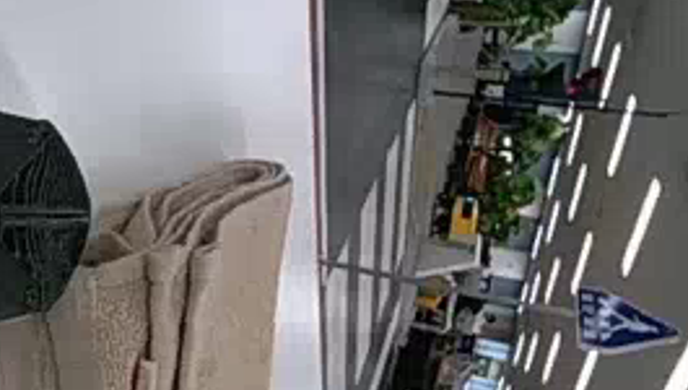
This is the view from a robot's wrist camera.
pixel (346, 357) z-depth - 5.04 m
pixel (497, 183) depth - 11.14 m
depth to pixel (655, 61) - 7.70 m
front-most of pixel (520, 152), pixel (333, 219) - Pixel (333, 219)
